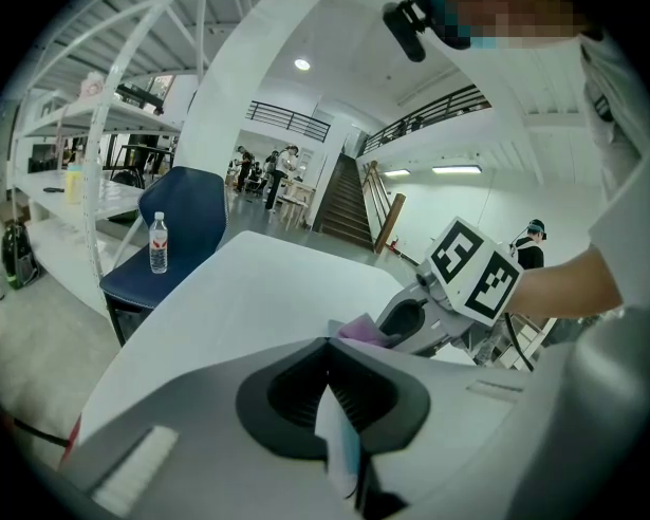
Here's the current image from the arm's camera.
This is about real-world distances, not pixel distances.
Measured point to point, point (456, 193) and point (205, 350) are 407.1 cm apart.
The distance from the camera to point (437, 188) comes out to 305.2 cm.
The direct distance between point (426, 345) and point (332, 283) works out to 28.5 cm.
